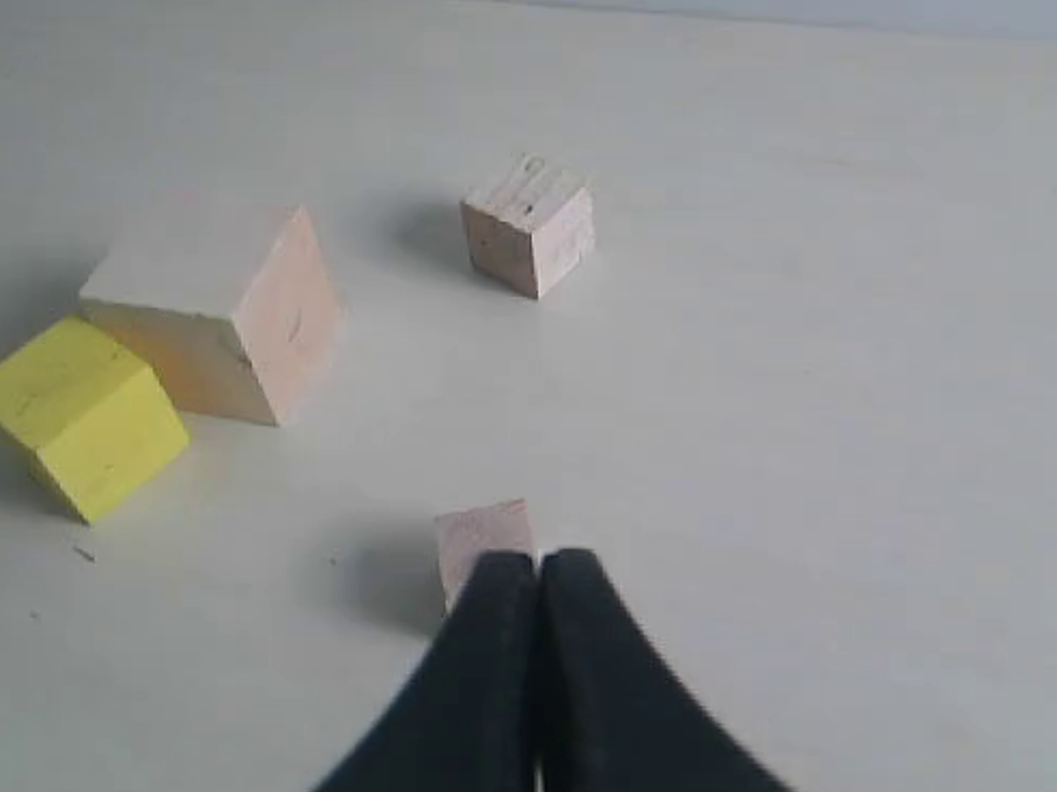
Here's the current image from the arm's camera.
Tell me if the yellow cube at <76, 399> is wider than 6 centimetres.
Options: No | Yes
Yes
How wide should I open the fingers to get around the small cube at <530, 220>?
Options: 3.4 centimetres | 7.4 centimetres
7.4 centimetres
